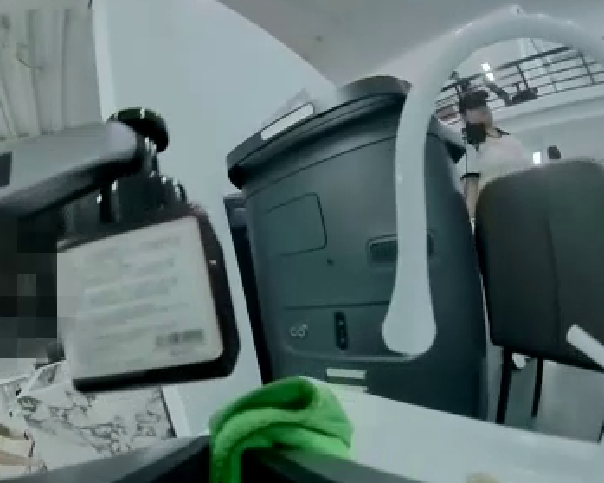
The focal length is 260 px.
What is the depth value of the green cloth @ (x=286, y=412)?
8.4 centimetres
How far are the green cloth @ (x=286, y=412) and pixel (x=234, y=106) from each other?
220.7 centimetres
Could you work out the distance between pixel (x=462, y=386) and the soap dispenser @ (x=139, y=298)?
60.5 centimetres
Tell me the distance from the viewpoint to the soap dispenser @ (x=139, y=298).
8.2 centimetres
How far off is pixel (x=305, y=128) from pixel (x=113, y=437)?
101.4 centimetres
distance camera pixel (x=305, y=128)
55.9 centimetres
